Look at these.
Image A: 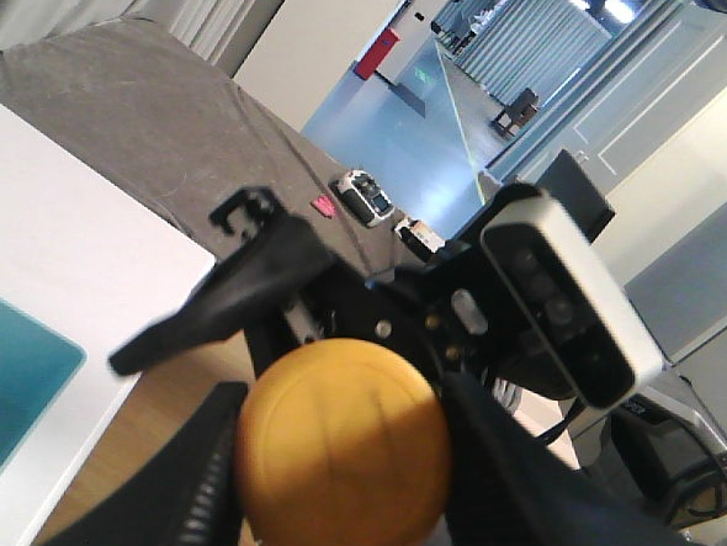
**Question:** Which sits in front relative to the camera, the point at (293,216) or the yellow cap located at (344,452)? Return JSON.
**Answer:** {"estimate": "yellow cap located at (344,452)"}

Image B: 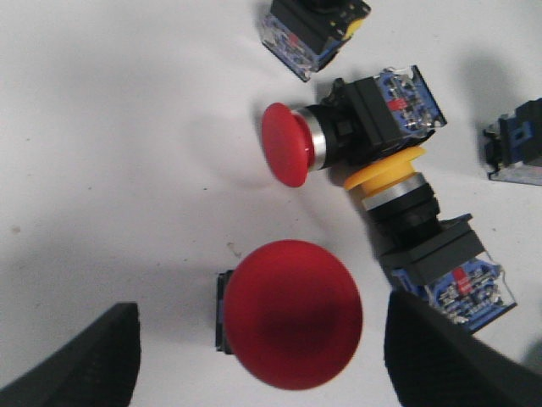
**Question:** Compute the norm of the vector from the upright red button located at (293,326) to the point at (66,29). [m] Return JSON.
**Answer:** {"estimate_m": 0.173}

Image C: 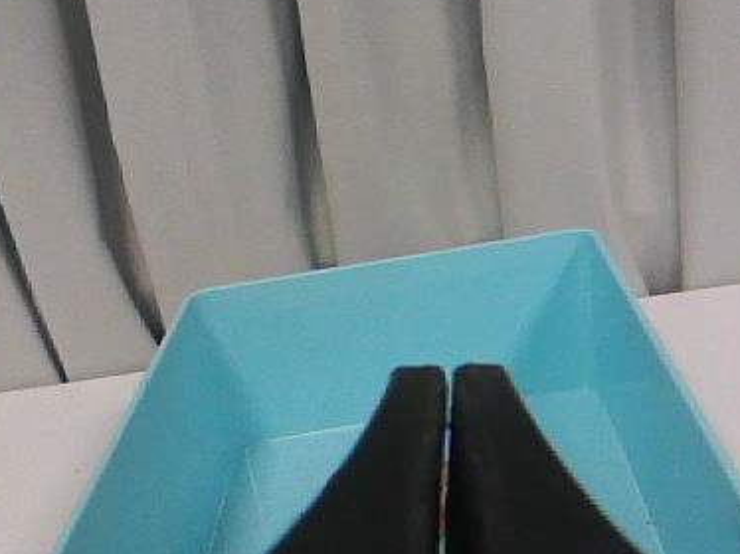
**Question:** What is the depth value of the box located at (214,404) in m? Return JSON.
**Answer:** {"estimate_m": 0.557}

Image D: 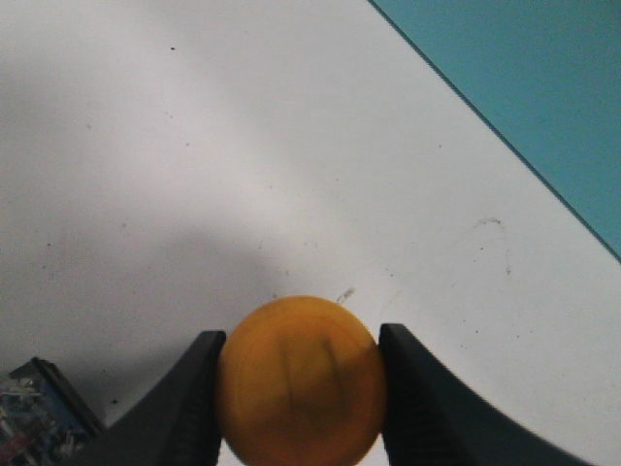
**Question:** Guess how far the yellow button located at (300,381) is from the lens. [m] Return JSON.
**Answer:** {"estimate_m": 0.088}

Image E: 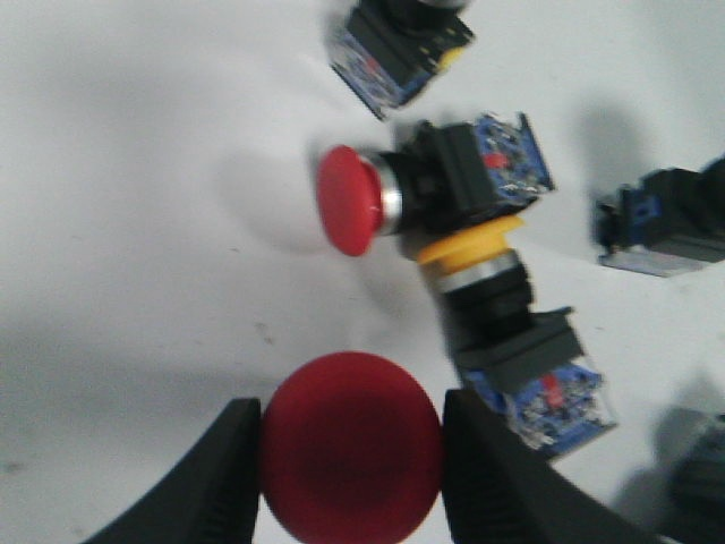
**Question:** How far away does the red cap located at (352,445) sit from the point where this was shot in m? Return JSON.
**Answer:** {"estimate_m": 0.095}

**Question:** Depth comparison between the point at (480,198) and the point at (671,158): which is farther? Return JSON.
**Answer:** {"estimate": "point at (671,158)"}

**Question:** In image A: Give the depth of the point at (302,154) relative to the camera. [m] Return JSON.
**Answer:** {"estimate_m": 1.493}

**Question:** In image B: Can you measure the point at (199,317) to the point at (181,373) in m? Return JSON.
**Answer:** {"estimate_m": 0.022}

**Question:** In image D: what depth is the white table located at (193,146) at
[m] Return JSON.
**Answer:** {"estimate_m": 0.200}

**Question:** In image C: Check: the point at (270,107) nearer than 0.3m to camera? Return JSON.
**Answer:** {"estimate": false}

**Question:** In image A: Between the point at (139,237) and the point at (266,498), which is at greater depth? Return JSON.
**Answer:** {"estimate": "point at (139,237)"}

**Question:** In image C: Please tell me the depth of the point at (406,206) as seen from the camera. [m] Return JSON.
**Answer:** {"estimate_m": 0.650}

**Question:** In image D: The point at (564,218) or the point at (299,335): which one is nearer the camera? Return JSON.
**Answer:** {"estimate": "point at (299,335)"}

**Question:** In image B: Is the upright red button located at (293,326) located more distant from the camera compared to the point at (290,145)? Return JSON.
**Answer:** {"estimate": false}

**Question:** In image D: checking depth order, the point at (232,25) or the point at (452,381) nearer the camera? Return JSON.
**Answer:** {"estimate": "point at (452,381)"}

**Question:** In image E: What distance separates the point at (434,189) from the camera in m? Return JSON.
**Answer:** {"estimate_m": 0.173}

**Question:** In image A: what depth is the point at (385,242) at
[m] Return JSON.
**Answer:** {"estimate_m": 1.432}

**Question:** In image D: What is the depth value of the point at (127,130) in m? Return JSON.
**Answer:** {"estimate_m": 0.195}

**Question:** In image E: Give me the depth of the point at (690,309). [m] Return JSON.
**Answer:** {"estimate_m": 0.233}

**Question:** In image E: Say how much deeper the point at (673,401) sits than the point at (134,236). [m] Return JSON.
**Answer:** {"estimate_m": 0.036}

